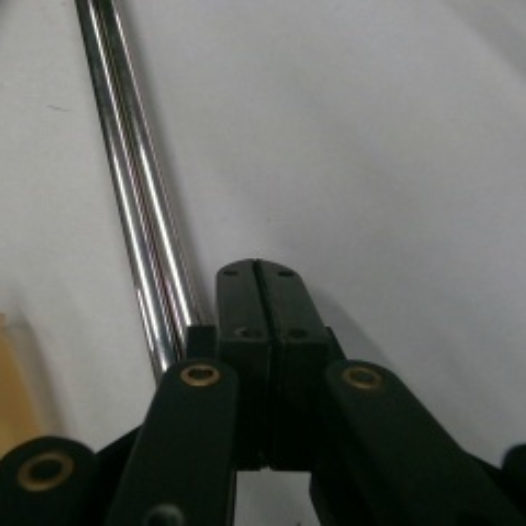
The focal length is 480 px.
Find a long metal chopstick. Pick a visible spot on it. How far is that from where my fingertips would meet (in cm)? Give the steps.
Where the fingertips would meet: pixel (243, 300), depth ≈ 11.2 cm
Long metal chopstick: pixel (169, 305), depth ≈ 9.6 cm
Ahead = object depth - fingertip depth = 9.6 - 11.2 = -1.6 cm
Right of the fingertips ≈ -1.6 cm
Down from the fingertips ≈ 0.0 cm
Distance = sqrt(ahead^2 + right^2 + down^2) = sqrt((-1.6)^2 + (-1.6)^2 + 0.0^2) = 2.3 cm
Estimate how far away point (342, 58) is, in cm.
12.5
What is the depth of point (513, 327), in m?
0.11
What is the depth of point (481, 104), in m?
0.12
